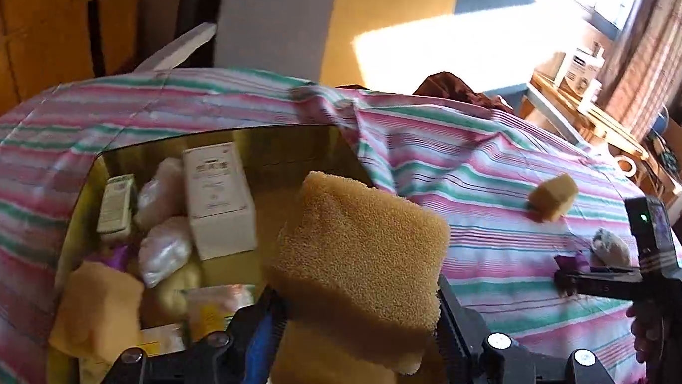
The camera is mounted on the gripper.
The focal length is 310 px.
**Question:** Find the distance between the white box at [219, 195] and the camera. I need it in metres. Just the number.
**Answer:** 0.228

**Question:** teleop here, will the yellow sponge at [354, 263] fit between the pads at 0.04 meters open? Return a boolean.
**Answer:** false

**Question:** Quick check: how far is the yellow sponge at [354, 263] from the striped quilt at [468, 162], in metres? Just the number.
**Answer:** 0.362

